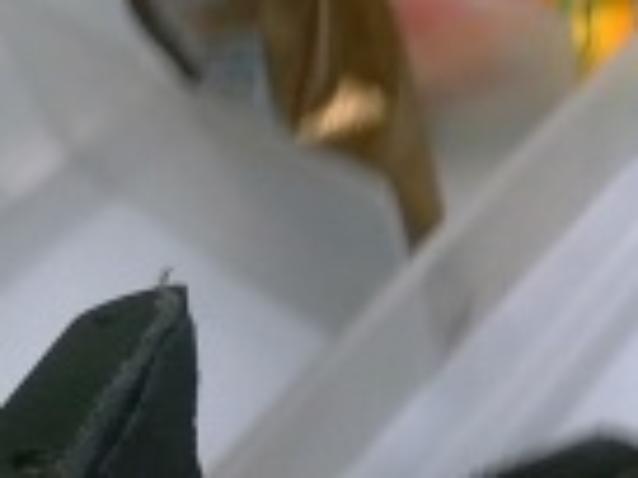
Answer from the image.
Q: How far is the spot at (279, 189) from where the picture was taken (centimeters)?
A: It's about 19.6 cm away.
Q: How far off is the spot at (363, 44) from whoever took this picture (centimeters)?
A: About 17.2 cm.
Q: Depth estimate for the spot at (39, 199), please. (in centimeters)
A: Approximately 27.2 cm.
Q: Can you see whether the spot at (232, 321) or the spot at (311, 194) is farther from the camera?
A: That would be the spot at (232, 321).
